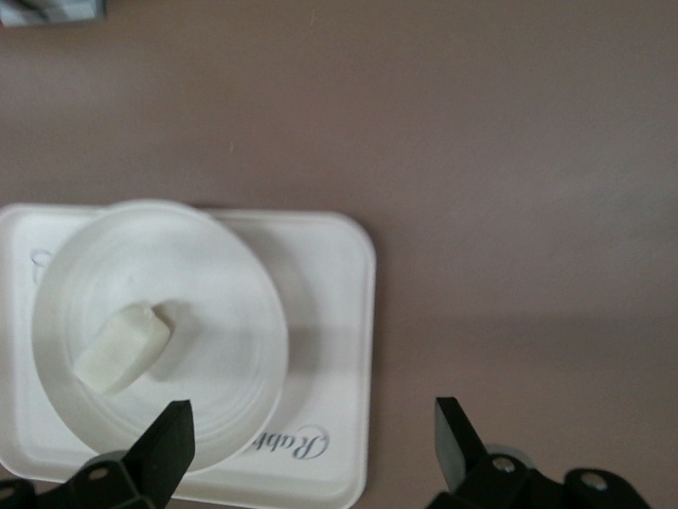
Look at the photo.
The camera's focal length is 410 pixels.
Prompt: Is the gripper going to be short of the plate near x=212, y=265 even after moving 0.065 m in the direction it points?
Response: yes

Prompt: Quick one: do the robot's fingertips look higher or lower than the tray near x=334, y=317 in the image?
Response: lower

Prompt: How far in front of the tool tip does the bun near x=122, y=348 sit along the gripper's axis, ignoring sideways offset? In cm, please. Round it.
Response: 11

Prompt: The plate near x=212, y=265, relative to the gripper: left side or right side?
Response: left

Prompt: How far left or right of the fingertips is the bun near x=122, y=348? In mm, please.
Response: left by 136

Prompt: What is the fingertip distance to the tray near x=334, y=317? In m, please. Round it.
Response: 0.13

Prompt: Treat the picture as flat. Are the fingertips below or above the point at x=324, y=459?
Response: above

